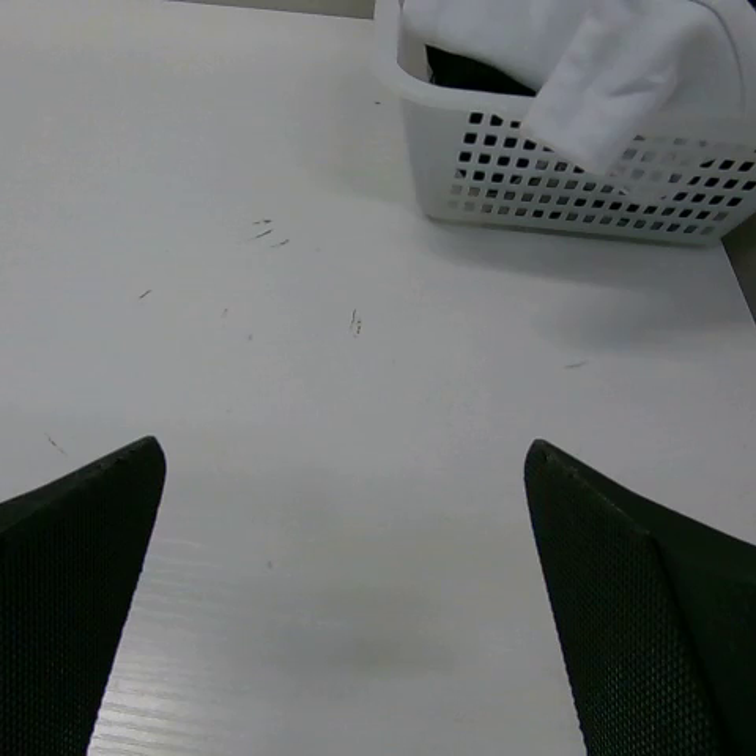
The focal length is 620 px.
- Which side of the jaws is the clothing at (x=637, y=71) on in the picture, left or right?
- Right.
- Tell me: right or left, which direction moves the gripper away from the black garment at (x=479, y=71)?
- Left.
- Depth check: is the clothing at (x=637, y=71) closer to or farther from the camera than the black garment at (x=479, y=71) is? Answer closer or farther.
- Closer.
